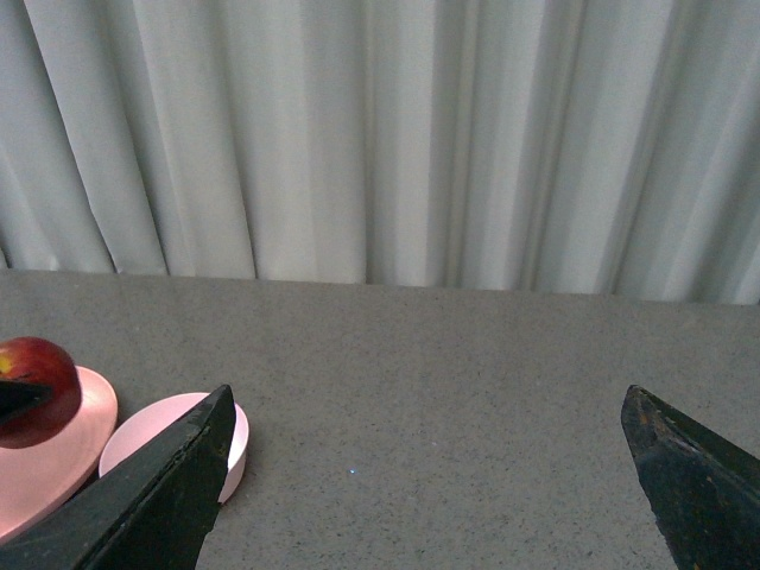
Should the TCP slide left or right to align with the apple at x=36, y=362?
Left
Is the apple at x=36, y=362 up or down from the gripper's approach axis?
Down
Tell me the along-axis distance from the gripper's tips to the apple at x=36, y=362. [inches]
~7.3 inches
